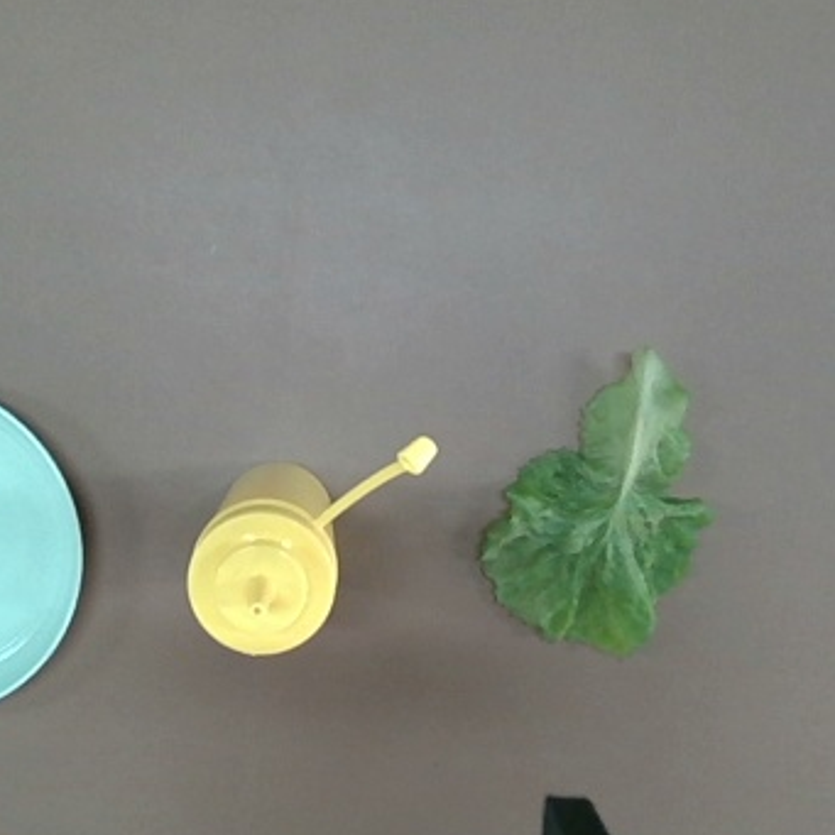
Q1. I'm about to grab the leaf located at (x=603, y=522). How wide is it? No need to be exact.
A1. Side to side, the width of the leaf located at (x=603, y=522) is about 11 centimeters.

Q2. How long is the leaf located at (x=603, y=522), as best you can tell? No need to be exact.
A2. The longest visible dimension of the leaf located at (x=603, y=522) is 16 centimeters.

